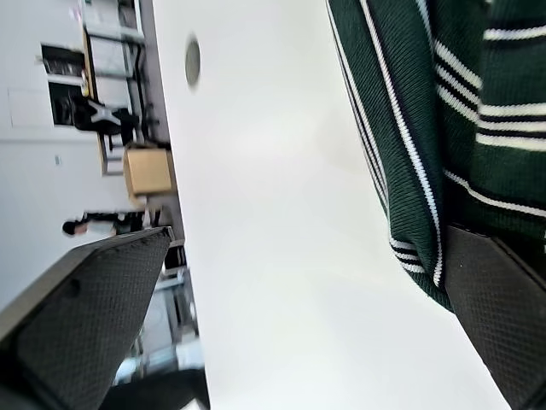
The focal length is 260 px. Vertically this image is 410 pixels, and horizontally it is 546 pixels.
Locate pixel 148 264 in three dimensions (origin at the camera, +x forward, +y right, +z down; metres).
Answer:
(0.082, -0.043, 0.014)

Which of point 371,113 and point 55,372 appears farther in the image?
point 371,113

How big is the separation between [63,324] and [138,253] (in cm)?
2.8

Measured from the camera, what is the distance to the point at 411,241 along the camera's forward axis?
0.298ft

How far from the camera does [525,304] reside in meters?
0.057

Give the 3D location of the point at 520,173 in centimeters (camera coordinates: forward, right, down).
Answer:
(7.4, 6.9, -1.3)

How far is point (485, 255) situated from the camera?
69 millimetres

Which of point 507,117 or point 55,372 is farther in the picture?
point 507,117

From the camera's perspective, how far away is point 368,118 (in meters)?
0.093

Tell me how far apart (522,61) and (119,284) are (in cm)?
12.2

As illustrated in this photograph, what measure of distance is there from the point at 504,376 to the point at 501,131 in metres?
0.064

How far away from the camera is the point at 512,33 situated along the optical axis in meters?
0.066

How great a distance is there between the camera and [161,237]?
0.290ft

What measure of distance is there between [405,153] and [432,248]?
3.3 centimetres

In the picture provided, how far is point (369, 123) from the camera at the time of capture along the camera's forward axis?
93mm

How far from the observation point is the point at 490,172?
0.071m
